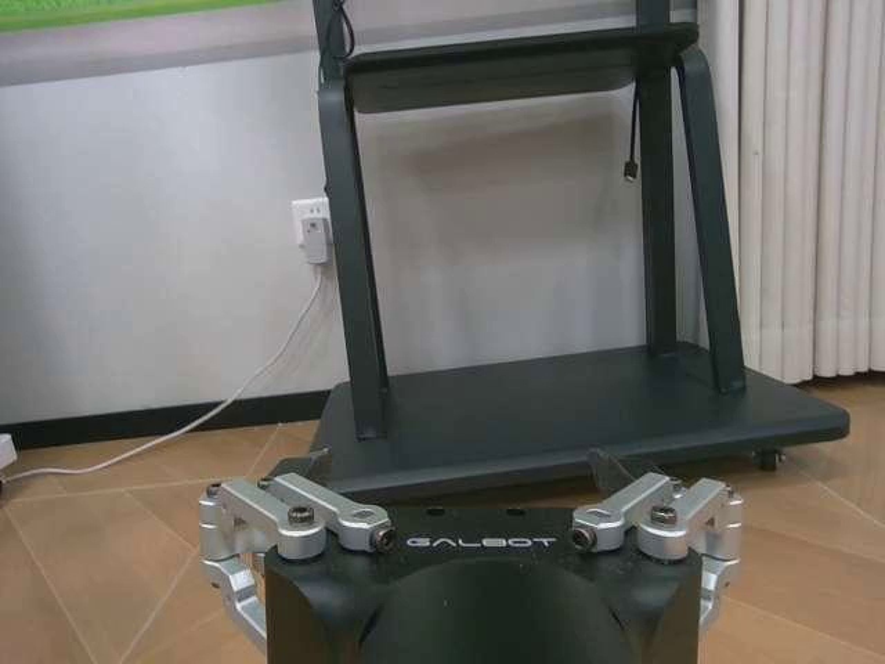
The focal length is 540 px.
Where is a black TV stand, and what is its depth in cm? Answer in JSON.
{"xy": [459, 429], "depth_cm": 76.7}
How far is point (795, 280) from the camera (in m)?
0.919
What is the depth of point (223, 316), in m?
1.069
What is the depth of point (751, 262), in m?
0.914
